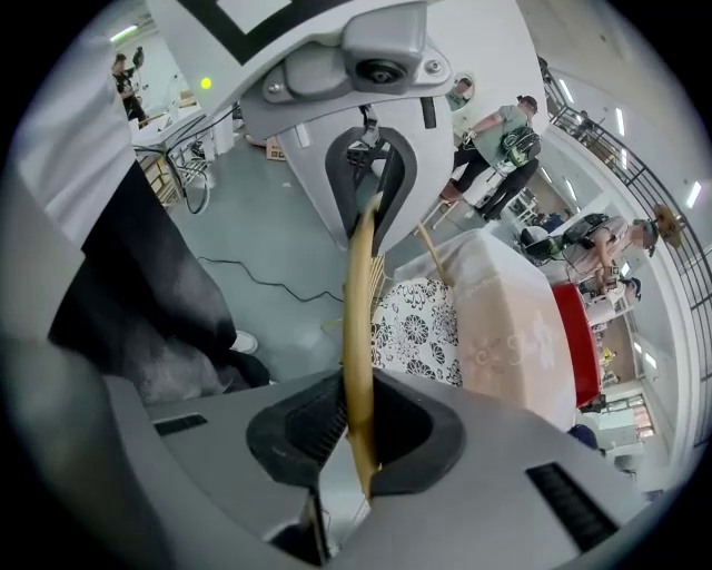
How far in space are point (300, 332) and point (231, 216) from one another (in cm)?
85.9

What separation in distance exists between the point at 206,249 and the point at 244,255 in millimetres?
246

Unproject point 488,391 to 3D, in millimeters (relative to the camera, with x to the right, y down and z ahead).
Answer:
(283, 232, 274)

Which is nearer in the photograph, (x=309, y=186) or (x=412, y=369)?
(x=309, y=186)

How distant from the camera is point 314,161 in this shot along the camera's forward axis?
84 millimetres

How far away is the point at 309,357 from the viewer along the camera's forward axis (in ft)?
2.397

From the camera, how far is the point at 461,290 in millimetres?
424

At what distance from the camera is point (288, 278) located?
2.769 ft

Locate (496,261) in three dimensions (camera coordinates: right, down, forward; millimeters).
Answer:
(346, -60, 350)

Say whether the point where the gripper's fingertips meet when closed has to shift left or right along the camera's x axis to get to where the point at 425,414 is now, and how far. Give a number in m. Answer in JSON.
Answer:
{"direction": "right", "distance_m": 0.034}

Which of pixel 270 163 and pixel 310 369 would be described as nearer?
pixel 310 369

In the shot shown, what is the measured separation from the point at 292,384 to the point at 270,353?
75.2 centimetres

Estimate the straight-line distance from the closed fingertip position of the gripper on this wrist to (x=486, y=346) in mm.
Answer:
372

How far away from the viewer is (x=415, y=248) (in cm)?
129.4

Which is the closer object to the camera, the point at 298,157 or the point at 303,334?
the point at 298,157

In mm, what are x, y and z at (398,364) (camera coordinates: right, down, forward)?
(88, 177, 347)

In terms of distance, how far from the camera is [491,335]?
308mm

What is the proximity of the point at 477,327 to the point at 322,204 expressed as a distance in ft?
1.401

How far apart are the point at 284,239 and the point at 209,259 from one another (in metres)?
0.441

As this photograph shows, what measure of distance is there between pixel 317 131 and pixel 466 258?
18.37 inches

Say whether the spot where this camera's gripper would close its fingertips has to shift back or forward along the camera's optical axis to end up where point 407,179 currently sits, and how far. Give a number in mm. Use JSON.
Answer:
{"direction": "back", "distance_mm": 19}

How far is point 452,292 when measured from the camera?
45.8 centimetres

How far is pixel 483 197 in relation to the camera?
2114 millimetres

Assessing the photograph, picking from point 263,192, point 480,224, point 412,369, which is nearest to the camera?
point 412,369

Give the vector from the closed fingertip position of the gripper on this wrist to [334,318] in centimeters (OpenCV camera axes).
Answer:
(-12.0, 12.2, 74.1)

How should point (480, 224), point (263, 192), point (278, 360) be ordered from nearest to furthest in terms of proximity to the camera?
point (278, 360) < point (263, 192) < point (480, 224)

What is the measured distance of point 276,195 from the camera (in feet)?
3.382
